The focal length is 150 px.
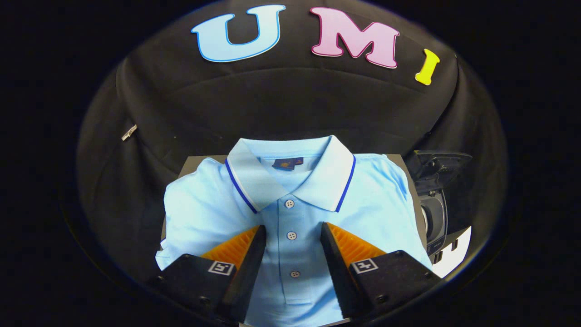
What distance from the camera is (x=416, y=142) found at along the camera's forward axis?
0.81m

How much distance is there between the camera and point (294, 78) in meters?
0.47

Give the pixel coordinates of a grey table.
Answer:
(190,164)

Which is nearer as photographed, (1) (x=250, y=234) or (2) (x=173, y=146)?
(1) (x=250, y=234)

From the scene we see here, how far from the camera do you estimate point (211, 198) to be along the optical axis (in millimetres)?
157

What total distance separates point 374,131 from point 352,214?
76.2cm

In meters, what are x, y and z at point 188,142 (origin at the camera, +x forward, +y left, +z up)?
(0.695, 0.636, 0.157)

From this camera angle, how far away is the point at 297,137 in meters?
0.75

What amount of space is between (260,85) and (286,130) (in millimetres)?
288

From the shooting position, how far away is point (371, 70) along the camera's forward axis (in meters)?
0.42

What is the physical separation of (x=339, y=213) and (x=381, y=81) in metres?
0.68

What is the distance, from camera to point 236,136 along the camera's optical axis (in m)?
0.70

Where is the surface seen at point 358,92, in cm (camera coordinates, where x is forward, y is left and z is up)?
(53.0, -28.7, 37.3)

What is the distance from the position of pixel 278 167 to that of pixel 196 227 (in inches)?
5.41

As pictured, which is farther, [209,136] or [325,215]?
[209,136]

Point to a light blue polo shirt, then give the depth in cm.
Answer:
[213,204], 15.3 cm

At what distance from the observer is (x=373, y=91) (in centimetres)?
51.1

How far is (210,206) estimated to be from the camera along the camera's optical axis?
0.15 m

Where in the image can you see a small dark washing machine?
[436,200]

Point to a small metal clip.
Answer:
(129, 132)

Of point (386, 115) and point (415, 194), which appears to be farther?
point (386, 115)
